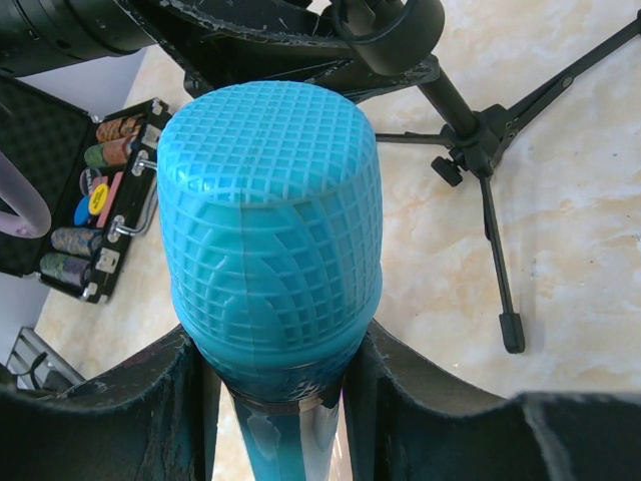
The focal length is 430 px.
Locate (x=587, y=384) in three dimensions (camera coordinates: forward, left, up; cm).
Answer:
(22.1, -13.2, -7.2)

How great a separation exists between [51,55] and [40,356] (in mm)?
504

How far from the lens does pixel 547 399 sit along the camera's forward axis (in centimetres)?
3.5

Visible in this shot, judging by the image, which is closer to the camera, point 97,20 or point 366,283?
point 366,283

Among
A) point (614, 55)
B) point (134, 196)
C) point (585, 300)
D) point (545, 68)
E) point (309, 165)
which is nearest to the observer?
point (309, 165)

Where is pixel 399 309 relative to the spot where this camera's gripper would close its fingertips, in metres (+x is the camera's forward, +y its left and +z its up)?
(0.151, -0.066, -0.025)

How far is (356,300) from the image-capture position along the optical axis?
0.078 metres

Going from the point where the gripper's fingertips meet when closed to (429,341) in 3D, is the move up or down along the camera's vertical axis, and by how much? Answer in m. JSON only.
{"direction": "down", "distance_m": 0.042}

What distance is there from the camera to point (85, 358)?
560 millimetres

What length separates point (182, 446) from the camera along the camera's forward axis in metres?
0.075

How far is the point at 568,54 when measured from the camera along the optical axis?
28.5cm

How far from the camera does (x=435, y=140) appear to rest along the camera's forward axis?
0.321 meters

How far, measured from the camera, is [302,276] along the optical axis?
67 millimetres

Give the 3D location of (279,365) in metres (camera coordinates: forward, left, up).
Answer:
(0.078, 0.007, -0.023)

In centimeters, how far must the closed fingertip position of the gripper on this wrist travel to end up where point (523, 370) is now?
16.1

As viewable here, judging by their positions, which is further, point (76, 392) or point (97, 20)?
point (97, 20)

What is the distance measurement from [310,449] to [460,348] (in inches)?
6.64

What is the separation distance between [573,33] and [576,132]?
0.074m

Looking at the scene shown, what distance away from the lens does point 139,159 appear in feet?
1.891

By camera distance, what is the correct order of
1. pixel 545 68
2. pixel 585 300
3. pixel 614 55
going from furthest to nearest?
pixel 545 68
pixel 614 55
pixel 585 300

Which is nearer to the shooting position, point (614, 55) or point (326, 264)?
point (326, 264)

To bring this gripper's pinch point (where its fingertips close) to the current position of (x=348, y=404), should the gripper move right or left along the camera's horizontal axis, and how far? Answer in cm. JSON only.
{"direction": "right", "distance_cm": 1.9}

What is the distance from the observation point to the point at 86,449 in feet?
0.153

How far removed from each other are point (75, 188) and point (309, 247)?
768mm

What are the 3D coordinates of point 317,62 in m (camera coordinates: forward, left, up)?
(0.160, 0.001, 0.066)

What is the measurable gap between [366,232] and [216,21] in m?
0.095

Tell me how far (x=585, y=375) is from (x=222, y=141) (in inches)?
9.12
